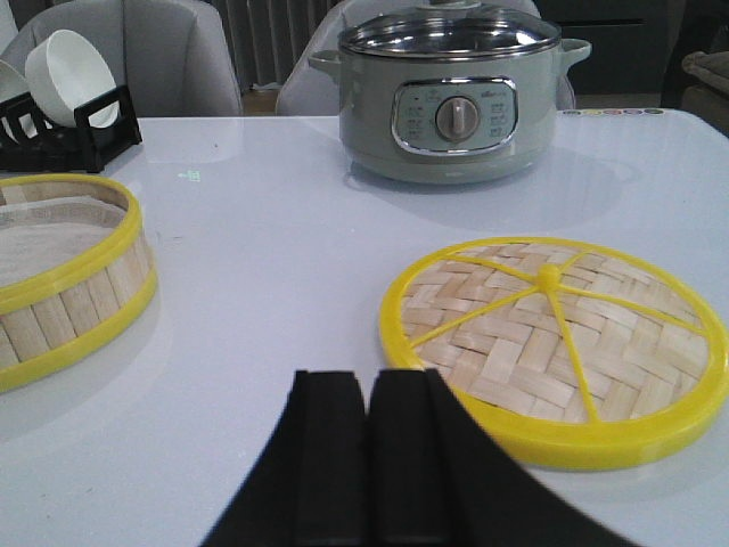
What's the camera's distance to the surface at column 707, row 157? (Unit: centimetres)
65.3 cm
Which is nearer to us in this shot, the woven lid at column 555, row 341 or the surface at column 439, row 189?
The woven lid at column 555, row 341
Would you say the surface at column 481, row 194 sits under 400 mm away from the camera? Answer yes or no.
No
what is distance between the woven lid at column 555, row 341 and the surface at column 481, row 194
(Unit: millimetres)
287 mm
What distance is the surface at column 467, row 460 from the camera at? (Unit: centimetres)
8.1 cm
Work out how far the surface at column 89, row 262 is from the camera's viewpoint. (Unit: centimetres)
37.6 cm
